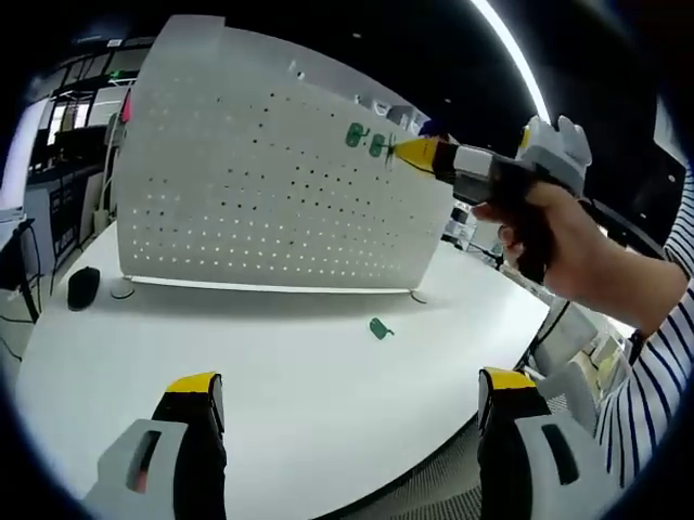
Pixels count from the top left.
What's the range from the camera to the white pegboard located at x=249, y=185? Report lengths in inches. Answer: Maybe 12.4 inches.
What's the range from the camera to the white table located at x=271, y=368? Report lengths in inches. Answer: Maybe 10.4 inches.
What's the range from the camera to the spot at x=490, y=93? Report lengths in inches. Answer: Maybe 74.8 inches.
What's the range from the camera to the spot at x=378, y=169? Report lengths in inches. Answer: Maybe 16.0 inches.
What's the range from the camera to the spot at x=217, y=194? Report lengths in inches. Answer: Maybe 11.6 inches.
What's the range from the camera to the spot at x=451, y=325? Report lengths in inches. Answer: Maybe 20.9 inches.
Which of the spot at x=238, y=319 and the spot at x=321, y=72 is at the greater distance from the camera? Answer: The spot at x=321, y=72 lies farther out.
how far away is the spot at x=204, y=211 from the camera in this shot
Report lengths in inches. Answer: It's roughly 11.7 inches from the lens.
